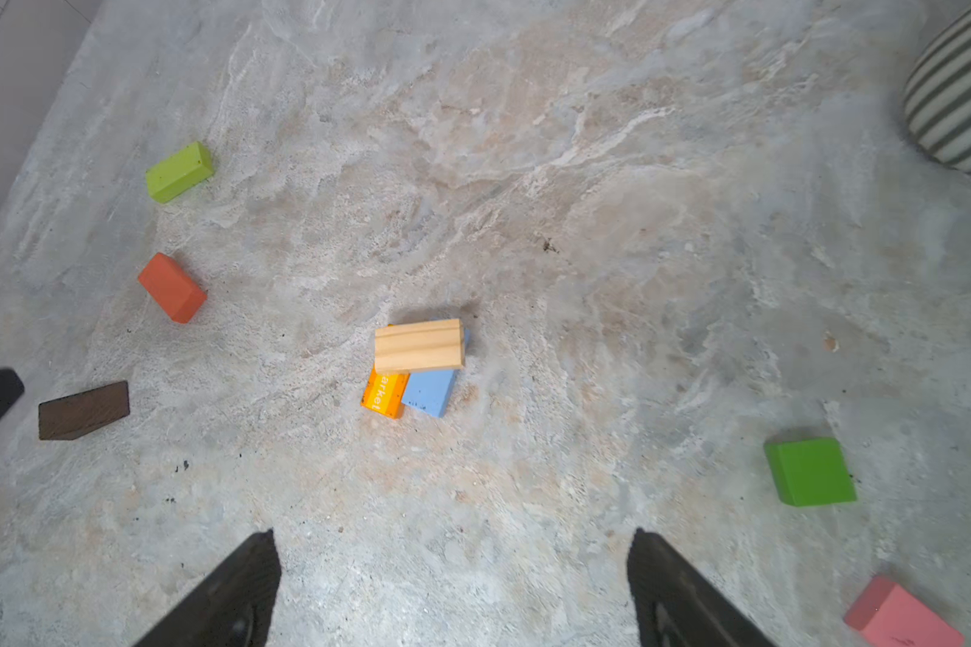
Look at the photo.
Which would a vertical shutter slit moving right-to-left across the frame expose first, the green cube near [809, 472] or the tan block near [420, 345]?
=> the green cube
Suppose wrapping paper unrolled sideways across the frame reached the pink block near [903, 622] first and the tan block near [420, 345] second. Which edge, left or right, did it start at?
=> right
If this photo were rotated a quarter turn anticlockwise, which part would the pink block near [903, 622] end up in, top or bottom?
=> top
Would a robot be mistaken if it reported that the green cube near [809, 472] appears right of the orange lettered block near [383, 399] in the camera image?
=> no
